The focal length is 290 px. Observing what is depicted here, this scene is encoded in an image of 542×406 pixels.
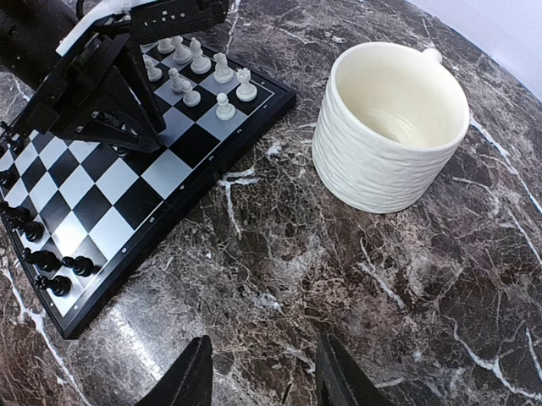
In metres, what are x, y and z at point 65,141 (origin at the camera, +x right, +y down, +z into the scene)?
(-0.198, -0.062, 0.240)

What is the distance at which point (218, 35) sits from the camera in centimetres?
29.9

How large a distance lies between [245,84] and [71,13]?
0.484 feet

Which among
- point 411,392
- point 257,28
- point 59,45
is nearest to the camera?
point 59,45

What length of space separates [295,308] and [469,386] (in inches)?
6.25

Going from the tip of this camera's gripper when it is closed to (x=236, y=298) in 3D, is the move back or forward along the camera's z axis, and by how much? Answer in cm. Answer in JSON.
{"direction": "forward", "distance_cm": 10.3}

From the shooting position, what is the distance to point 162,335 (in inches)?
7.47

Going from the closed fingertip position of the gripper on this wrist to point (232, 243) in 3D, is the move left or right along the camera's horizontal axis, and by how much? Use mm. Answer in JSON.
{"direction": "left", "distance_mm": 23}

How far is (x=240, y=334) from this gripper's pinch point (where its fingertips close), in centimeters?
10.3

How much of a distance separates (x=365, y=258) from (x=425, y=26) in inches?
12.60

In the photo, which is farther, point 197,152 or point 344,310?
point 197,152

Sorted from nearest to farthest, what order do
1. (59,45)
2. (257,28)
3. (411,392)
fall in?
(59,45) → (411,392) → (257,28)

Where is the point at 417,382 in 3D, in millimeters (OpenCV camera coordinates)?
(112, 130, 163)

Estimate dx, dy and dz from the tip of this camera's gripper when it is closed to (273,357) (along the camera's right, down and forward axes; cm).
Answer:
(0.7, 5.3, 8.7)

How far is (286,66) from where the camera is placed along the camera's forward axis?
10.68 inches

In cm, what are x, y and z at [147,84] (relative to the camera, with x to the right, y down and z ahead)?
(-8.4, -8.7, 18.8)

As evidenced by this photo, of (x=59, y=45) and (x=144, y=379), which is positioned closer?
(x=59, y=45)

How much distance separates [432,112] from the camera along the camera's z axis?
0.567 feet

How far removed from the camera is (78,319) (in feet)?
0.59

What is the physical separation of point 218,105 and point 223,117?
1.2 cm

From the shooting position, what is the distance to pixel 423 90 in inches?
6.69

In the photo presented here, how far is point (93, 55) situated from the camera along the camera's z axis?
134mm

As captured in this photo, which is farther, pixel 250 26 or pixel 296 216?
pixel 250 26

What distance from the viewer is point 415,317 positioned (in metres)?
0.18

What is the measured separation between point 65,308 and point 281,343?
0.556ft

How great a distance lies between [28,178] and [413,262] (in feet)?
1.19

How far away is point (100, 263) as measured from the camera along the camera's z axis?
19.5 cm
